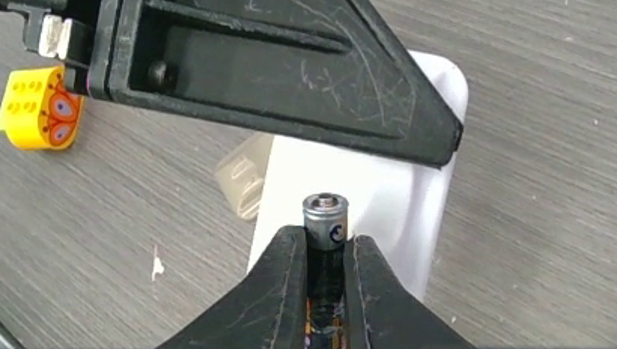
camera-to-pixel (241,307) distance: 4 inches
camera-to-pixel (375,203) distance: 7 inches
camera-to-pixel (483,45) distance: 15 inches
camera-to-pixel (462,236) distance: 14 inches
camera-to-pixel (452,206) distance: 14 inches
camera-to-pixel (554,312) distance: 13 inches
